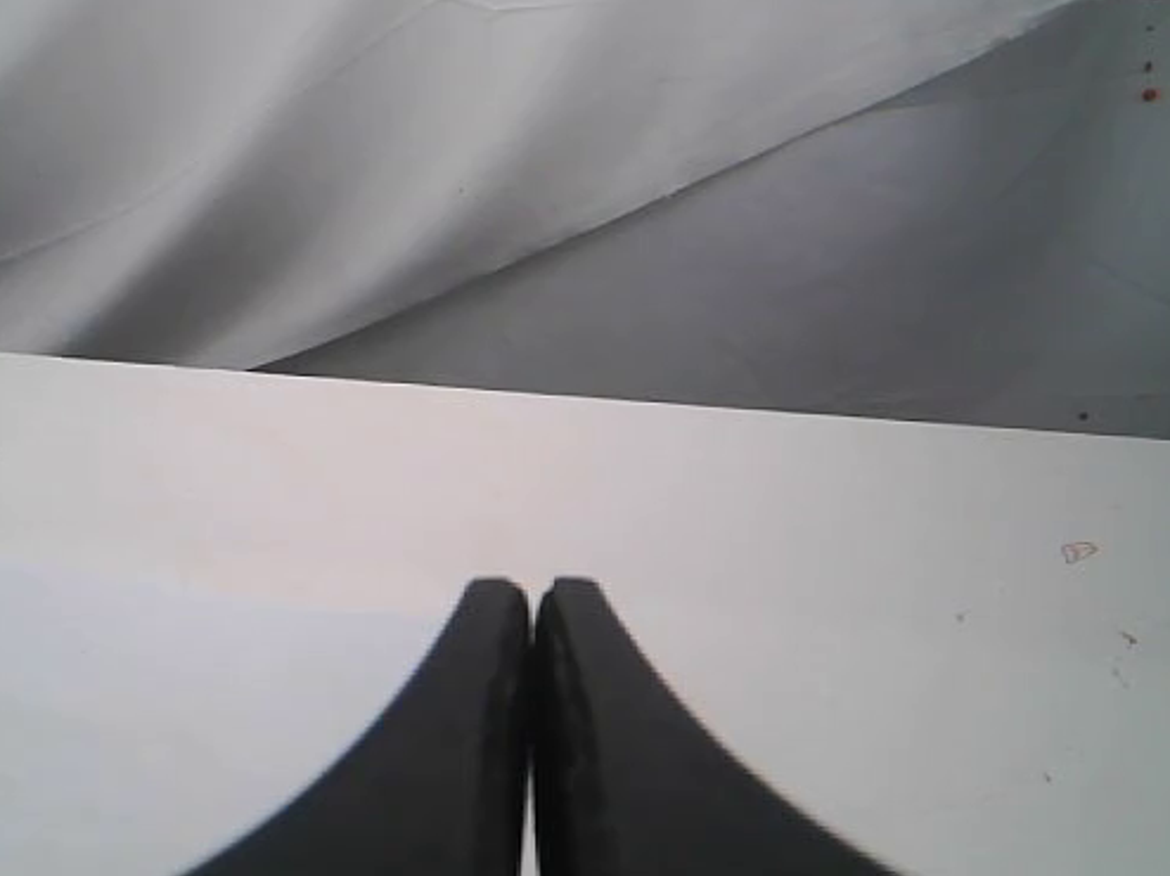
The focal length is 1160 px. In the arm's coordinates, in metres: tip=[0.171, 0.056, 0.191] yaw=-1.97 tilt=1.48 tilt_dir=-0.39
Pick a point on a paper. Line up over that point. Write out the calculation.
Paper: at (46, 756)
Going straight down, the gripper lands: below the image
Error right in the image ≈ -0.192 m
Error up in the image ≈ 0.257 m
Image right, in the arm's axes = (cos(yaw), sin(yaw)) = (cos(-1.97), sin(-1.97)) = (-0.389, -0.921)
Image up, in the arm's axes = (-sin(yaw), cos(yaw)) = (0.921, -0.389)
Move = error right × image right + error up × image up = -0.192 × (-0.389, -0.921) + 0.257 × (0.921, -0.389) = (0.311, 0.077) m
New position = tip + move = (0.171, 0.056) + (0.311, 0.077) = (0.482, 0.133) m
Distance to move = √(0.311² + 0.077²) = 0.320 m
Lined up before moving (within 0.02 m)? 0.320 ≥ 0.02, so no
